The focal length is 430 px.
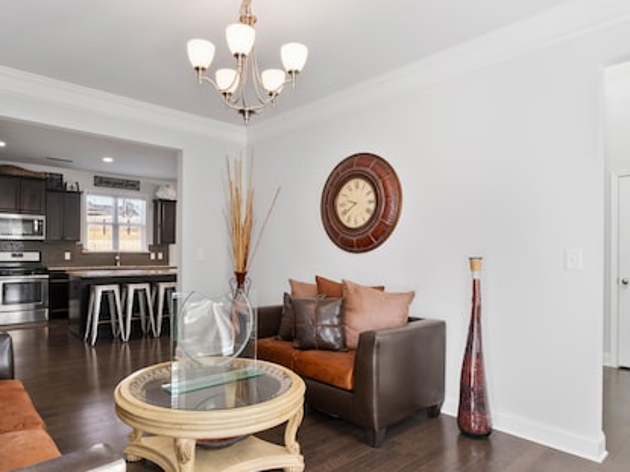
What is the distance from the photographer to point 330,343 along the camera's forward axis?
3113mm

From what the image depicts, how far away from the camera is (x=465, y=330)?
10.4 ft

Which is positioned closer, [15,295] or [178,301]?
[178,301]

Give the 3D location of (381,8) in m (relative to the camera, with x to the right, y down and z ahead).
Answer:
(0.38, -1.36, 2.69)

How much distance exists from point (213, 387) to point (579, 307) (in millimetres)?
2194

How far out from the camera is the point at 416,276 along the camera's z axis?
3475 mm

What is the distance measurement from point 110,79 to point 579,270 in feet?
12.4

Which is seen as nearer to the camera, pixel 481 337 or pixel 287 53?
pixel 287 53

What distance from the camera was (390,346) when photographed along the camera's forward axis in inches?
106

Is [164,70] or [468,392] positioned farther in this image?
[164,70]

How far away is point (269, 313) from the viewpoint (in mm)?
3691

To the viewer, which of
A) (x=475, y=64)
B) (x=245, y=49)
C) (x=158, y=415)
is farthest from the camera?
(x=475, y=64)

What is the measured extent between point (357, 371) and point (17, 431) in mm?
1798

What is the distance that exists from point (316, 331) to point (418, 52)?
217 centimetres

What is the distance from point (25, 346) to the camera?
4.71 metres

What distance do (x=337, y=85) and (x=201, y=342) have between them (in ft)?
8.38

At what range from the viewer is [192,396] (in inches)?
81.5

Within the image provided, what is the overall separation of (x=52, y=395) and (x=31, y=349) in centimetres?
184

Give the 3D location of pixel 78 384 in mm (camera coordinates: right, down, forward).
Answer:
(-2053, 1288, 3472)

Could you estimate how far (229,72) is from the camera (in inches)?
93.7

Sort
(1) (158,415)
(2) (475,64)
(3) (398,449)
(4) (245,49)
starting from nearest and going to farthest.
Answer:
(1) (158,415), (4) (245,49), (3) (398,449), (2) (475,64)

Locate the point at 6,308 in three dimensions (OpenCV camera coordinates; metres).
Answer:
(-4.57, 1.08, 5.87)

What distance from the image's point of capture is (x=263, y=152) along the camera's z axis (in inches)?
193
